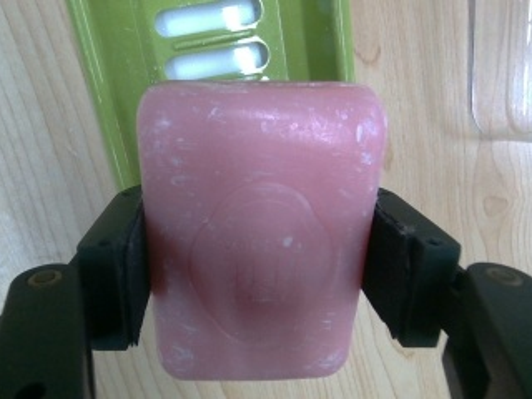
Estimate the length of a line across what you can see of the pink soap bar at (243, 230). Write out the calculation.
Actual size ≈ 4.5 cm
Opposite edges: (147, 230), (368, 230)
Apparent size = 368 - 147 = 221 px
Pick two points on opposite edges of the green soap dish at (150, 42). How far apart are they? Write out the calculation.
Actual size ≈ 9.3 cm
Opposite edges: (91, 95), (349, 29)
Apparent size = sqrt((349 - 91)^2 + (95 - 29)^2) = 266 px
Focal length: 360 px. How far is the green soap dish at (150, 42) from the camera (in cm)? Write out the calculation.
Distance from the camera = focal length * actual size / apparent size = 360 * 9.3 / 266 = 12.6 cm
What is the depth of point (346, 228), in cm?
7.0
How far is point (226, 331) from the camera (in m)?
0.081
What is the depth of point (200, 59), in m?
0.146
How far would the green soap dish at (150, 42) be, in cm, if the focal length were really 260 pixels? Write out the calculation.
Distance from the camera = focal length * actual size / apparent size = 260 * 9.3 / 266 = 9.1 cm
